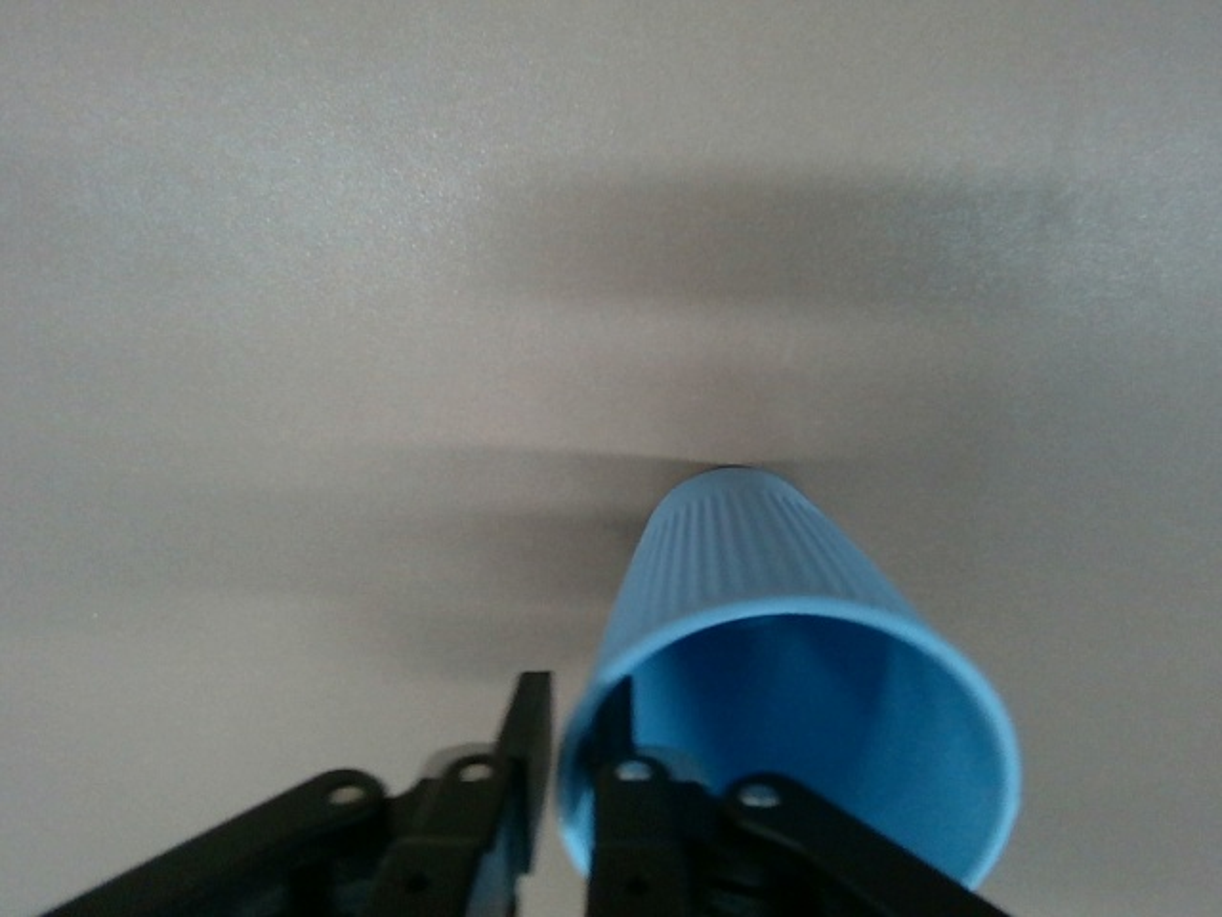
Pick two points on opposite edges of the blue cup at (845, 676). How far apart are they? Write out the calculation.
Real size ≈ 7.2 cm
Edge pixels: (594, 668), (985, 681)
Apparent size = √((985 − 594)² + (681 − 668)²) = 391 px
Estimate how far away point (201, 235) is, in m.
0.192
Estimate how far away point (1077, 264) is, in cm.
19.9
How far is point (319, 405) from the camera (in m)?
0.207
